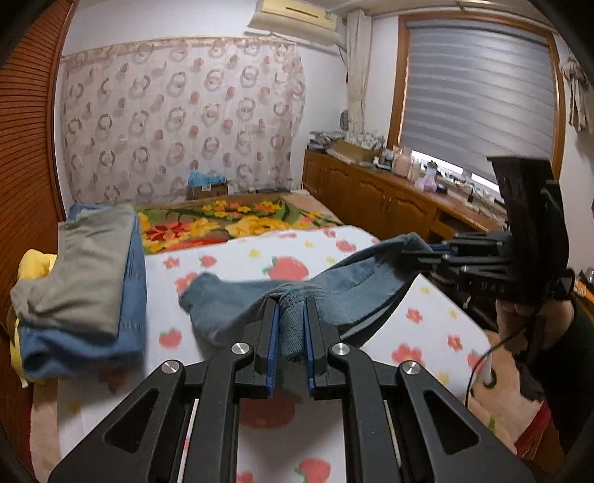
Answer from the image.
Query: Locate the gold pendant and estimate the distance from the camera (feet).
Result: The camera can't see the gold pendant from here.
Query: Point to the bed.
Result: (427, 320)
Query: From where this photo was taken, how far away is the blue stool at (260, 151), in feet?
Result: I can't find the blue stool in this picture.
